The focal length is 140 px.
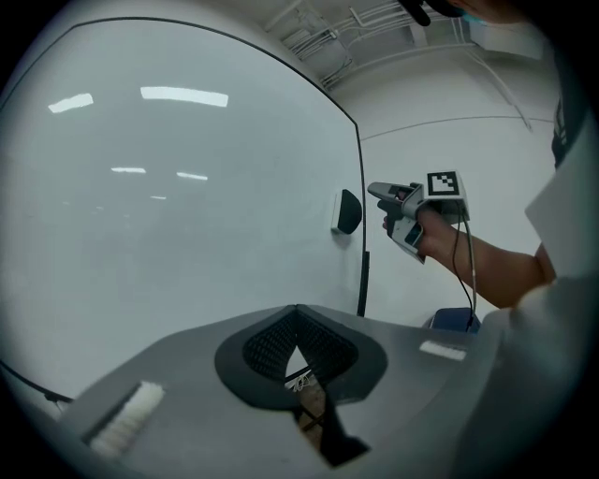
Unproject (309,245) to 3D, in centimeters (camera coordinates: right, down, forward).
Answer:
(2.2, 1.6, 30.1)

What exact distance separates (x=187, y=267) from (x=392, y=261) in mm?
1067

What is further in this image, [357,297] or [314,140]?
[357,297]

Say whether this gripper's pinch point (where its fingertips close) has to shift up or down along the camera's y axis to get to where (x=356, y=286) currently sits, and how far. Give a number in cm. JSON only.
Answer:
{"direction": "down", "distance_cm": 11.1}

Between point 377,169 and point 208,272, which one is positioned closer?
point 208,272

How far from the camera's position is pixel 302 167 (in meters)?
0.295

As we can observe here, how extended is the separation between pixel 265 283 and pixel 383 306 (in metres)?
1.007

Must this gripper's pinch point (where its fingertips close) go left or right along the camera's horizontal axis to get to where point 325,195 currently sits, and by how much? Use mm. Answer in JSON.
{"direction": "right", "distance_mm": 58}

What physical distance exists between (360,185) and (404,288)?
0.782 meters

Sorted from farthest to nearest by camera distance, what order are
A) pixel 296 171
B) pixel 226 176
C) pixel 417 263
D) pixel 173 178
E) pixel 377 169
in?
1. pixel 377 169
2. pixel 417 263
3. pixel 296 171
4. pixel 226 176
5. pixel 173 178

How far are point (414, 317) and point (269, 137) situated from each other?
121.1 centimetres

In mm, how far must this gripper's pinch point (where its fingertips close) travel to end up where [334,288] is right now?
279

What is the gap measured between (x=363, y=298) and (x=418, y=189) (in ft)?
1.362

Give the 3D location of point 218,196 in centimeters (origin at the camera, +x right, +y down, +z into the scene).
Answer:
(-11.6, -6.0, 18.4)

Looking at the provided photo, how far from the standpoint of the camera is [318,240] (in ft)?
1.052

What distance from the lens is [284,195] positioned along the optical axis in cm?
26.3

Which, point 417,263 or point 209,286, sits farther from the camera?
point 417,263

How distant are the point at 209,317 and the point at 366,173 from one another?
50.62 inches

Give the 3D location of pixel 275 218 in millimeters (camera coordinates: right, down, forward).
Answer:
(-42, -35, 248)

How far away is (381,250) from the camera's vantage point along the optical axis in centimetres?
91.9

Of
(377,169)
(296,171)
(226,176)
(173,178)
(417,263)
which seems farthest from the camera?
(377,169)

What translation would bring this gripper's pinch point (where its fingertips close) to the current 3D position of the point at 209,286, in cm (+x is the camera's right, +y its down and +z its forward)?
(-13.3, 1.4, 6.2)

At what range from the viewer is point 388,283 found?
0.862 m

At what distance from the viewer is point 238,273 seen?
0.201m

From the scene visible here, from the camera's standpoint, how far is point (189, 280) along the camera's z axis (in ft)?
0.510

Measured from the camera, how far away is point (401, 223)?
0.222m

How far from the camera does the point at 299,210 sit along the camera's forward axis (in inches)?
11.23
